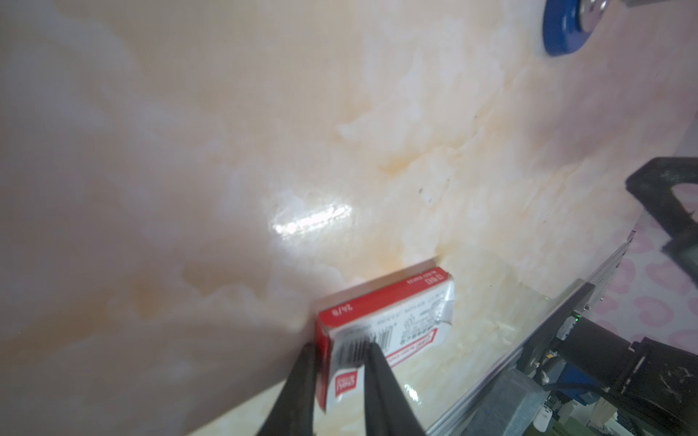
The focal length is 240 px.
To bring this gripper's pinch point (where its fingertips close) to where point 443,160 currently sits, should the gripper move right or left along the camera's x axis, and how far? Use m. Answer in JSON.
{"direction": "right", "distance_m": 0.042}

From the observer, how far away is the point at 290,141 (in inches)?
2.48

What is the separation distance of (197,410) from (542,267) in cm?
27.8

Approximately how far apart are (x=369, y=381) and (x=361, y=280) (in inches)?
1.26

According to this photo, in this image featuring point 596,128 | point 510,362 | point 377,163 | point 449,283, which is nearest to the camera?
point 377,163

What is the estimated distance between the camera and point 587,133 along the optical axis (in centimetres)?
16.7

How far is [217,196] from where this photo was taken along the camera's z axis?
5.8cm

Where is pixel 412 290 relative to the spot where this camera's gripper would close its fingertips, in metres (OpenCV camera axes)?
(0.031, -0.022, 0.009)

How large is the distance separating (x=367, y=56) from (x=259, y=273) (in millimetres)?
64

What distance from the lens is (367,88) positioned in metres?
0.069

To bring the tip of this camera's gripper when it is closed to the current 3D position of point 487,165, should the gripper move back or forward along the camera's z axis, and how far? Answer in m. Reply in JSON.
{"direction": "forward", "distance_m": 0.022}

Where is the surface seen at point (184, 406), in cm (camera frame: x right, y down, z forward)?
(-4.8, 5.4, 7.4)

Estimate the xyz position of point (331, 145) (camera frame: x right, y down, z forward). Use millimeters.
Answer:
(-2, -19, 70)

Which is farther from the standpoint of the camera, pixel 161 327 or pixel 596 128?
pixel 596 128

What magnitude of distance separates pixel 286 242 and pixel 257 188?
0.059ft

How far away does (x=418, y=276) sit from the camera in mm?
111

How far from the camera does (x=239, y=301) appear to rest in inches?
2.82

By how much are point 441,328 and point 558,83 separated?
0.427 ft

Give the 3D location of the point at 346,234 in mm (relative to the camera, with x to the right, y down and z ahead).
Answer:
(2, 6, 84)

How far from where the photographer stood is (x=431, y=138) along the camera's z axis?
3.53 inches

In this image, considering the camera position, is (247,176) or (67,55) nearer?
(67,55)

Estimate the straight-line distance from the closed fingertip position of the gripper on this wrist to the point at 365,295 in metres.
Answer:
0.025

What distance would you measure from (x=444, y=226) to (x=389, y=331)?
0.168ft

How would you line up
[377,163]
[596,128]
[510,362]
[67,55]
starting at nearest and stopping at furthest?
1. [67,55]
2. [377,163]
3. [596,128]
4. [510,362]

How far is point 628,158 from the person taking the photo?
0.247 m

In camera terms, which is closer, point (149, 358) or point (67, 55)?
point (67, 55)

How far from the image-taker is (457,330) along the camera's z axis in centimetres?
17.1
